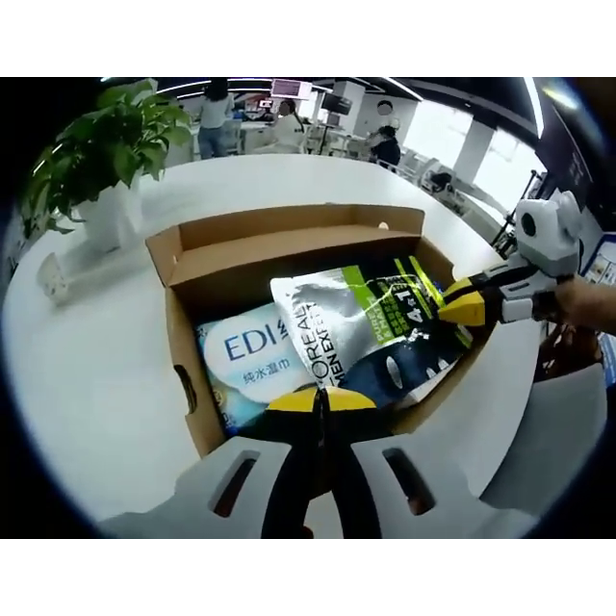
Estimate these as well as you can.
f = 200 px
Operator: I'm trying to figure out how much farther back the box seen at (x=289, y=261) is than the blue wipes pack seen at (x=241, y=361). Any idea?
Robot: Approximately 0.037 meters
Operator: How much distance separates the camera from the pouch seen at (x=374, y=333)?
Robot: Approximately 0.151 meters
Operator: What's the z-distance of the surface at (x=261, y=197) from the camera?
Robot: Approximately 0.410 meters
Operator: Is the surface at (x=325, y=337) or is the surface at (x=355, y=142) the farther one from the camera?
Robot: The surface at (x=355, y=142)
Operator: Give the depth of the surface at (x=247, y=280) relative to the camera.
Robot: Approximately 0.156 meters
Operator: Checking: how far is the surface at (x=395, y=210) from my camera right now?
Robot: Approximately 0.274 meters
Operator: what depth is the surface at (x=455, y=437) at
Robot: Approximately 0.160 meters
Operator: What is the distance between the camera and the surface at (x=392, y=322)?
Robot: Approximately 0.159 meters
